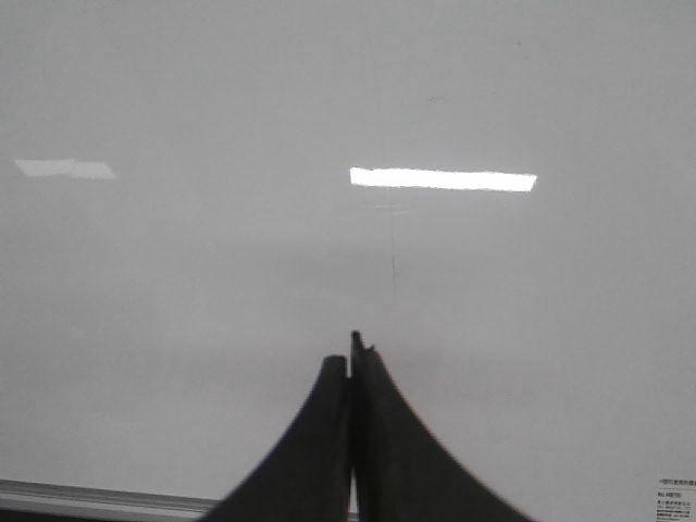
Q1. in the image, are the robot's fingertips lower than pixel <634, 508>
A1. No.

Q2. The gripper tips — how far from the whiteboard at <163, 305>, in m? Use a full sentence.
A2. The whiteboard at <163, 305> is located 0.239 m from the end effector's fingertips.

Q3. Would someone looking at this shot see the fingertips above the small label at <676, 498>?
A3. Yes.

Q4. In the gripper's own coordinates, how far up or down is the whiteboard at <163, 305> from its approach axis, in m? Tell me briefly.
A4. The gripper should go 0.076 m down.

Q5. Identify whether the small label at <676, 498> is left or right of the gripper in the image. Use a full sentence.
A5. To center on the small label at <676, 498>, the arm must translate right.

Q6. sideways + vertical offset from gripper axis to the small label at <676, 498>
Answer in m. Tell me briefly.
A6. You'd move 0.187 m right and 0.172 m down.

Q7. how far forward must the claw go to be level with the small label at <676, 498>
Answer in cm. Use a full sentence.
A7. The gripper's remaining advance to be level with the small label at <676, 498> is 14.3 cm.

